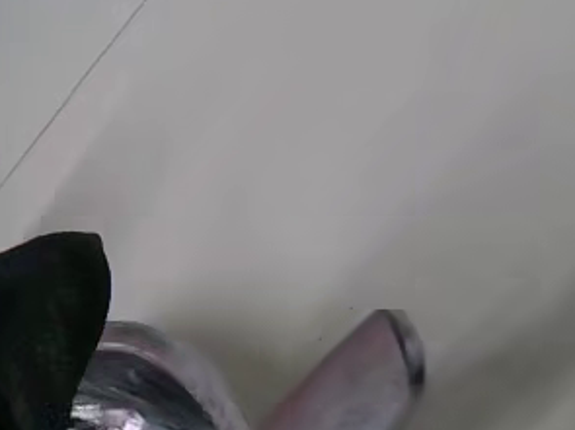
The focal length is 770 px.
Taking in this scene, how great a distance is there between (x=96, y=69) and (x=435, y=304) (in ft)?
0.624

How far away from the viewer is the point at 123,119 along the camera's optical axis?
252 mm

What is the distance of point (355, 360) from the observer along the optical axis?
8.1 cm

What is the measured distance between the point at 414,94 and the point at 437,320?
0.172 ft

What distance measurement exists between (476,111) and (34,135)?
0.662 ft

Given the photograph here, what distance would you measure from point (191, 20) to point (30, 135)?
0.093 m

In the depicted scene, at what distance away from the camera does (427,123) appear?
15.7cm

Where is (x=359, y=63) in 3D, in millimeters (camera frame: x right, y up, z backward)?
(17, 36, -180)

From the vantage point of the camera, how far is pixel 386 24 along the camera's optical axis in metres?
0.180

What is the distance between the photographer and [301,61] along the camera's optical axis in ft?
0.646

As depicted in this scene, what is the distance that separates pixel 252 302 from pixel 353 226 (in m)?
0.029

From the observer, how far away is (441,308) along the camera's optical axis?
0.441 feet

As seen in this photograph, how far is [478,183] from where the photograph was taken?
141mm

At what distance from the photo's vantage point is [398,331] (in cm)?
7.9

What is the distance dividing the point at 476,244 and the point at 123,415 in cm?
7.9

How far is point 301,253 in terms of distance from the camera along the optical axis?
16.4cm

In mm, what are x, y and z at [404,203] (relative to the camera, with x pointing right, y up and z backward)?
(23, 2, -151)

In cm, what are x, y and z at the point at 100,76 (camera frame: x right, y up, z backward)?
(-6.8, 5.0, -27.8)
